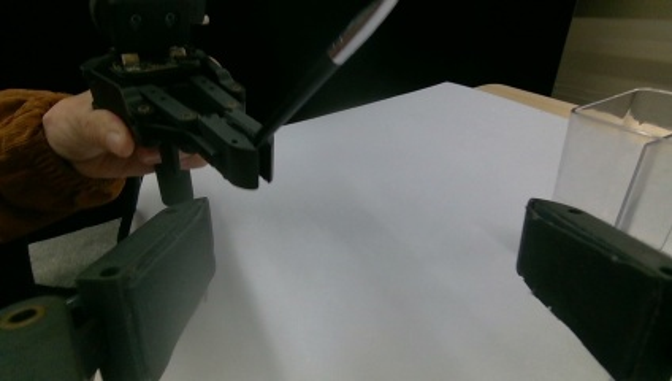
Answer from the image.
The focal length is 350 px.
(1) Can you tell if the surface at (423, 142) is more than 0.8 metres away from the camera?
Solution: no
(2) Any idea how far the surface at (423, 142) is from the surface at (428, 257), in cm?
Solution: Around 19.6 centimetres.
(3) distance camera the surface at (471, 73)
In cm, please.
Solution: Roughly 100.2 centimetres from the viewpoint.
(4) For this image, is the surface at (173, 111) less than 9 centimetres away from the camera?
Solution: no
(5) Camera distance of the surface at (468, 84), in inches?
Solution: Approximately 40.0 inches.
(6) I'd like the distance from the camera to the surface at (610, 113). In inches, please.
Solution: Roughly 8.2 inches from the viewpoint.
